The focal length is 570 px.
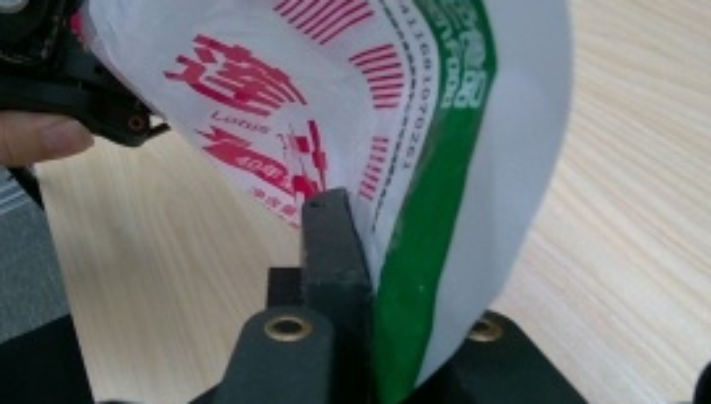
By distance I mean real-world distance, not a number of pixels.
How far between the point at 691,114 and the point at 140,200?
1.024 feet

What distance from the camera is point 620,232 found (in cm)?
28.3

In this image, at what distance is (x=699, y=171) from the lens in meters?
0.30

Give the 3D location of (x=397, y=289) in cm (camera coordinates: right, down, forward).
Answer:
(0.5, 1.2, 7.7)

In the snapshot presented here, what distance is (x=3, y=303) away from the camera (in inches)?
40.87

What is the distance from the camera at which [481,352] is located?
0.07 m

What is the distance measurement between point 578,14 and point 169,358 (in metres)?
0.33

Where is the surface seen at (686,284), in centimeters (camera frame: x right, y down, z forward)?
(14.4, 3.6, 26.3)

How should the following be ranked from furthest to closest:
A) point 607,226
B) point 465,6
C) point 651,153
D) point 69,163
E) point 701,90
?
point 69,163
point 701,90
point 651,153
point 607,226
point 465,6

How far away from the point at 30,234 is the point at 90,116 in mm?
1126

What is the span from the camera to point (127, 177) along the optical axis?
13.56 inches

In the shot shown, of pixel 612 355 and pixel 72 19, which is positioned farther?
pixel 612 355

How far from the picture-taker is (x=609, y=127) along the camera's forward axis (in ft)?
1.07

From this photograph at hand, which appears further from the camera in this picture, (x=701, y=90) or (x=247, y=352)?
(x=701, y=90)

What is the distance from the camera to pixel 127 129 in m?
0.20

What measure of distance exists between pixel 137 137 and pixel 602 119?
0.25m

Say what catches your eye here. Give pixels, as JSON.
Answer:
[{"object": "bag", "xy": [310, 56]}]

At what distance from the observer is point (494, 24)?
0.206ft
